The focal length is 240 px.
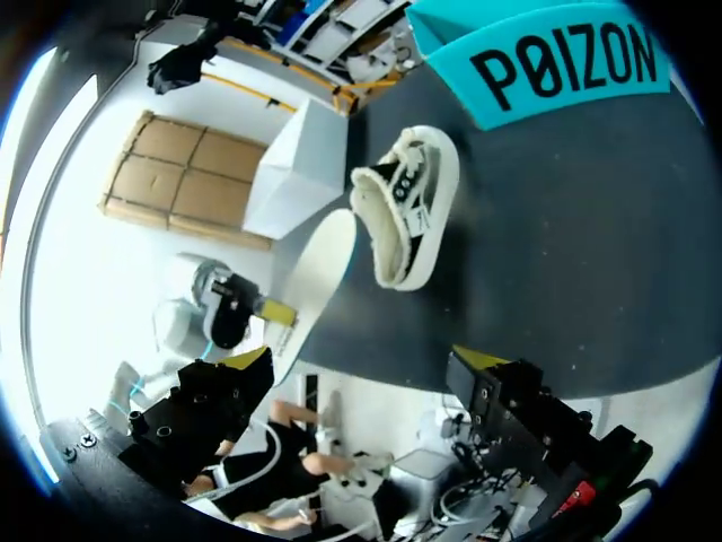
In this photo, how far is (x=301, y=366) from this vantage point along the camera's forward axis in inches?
51.48

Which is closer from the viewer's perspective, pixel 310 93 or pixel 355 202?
pixel 355 202

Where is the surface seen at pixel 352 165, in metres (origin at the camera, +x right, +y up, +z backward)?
(-0.023, 0.246, -0.542)

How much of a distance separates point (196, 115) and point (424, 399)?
235.0 cm

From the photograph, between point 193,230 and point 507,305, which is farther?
point 193,230

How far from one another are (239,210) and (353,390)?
1.395 meters

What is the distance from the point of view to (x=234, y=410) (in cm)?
7.2

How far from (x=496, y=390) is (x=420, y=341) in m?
0.259

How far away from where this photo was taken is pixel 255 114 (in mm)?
1529

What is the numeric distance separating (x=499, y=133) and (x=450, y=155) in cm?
8.6

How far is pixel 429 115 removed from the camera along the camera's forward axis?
1.242ft

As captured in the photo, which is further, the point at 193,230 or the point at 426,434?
the point at 193,230

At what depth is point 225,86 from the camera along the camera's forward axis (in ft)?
4.382

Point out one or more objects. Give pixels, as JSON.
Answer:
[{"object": "teal shoebox", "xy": [553, 62]}]

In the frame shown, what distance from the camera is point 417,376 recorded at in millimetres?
301

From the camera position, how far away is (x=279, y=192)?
0.529 meters

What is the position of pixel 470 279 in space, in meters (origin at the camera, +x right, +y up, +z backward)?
(0.135, -0.015, -0.275)

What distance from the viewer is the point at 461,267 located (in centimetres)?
28.8
